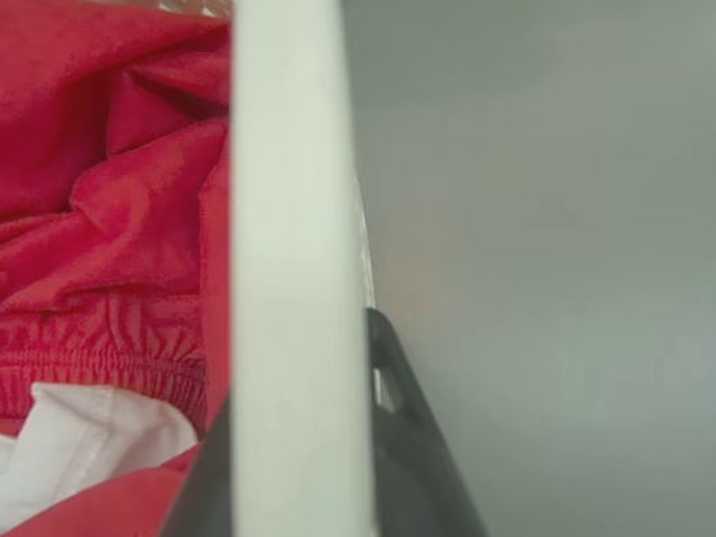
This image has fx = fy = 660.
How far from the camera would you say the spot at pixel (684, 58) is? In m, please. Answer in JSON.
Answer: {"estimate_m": 0.275}
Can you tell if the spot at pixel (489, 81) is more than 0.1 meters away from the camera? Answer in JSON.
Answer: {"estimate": true}
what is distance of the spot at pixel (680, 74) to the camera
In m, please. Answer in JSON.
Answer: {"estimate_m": 0.273}
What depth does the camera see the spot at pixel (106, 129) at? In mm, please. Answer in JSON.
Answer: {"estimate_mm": 166}
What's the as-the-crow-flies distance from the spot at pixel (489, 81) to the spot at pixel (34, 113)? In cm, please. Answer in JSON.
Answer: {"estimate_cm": 16.9}
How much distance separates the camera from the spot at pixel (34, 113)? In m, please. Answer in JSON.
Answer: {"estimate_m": 0.149}
